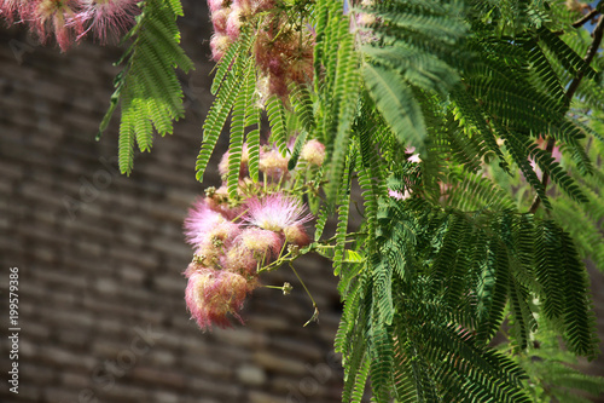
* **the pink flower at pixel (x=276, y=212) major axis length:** 4 cm
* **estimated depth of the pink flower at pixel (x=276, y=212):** 66 cm
